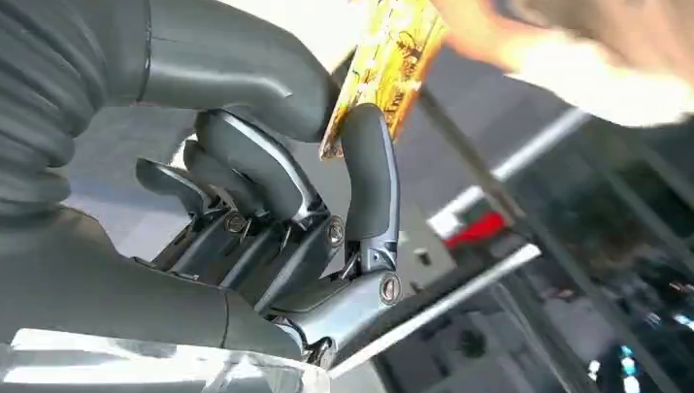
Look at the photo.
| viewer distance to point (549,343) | 3.115 m |
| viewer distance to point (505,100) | 2.390 m |
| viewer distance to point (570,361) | 3.032 m |
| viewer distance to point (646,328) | 2.876 m |
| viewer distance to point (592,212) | 3.251 m |
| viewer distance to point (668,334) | 2.806 m |
